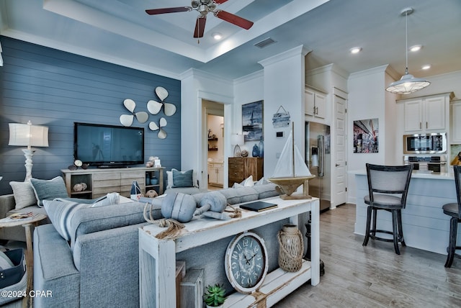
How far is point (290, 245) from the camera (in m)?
1.891
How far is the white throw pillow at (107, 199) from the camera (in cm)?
152.0
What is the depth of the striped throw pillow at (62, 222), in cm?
138.2
